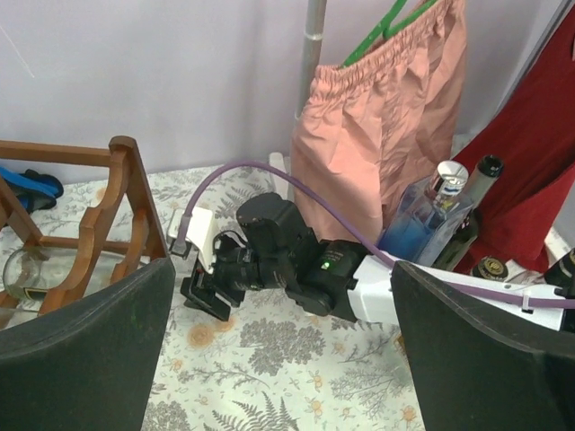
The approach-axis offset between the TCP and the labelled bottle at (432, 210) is two hundred one millimetres.
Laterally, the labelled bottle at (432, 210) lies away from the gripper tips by one hundred sixty millimetres right.
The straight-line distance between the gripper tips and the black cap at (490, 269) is two hundred ninety-seven millimetres.
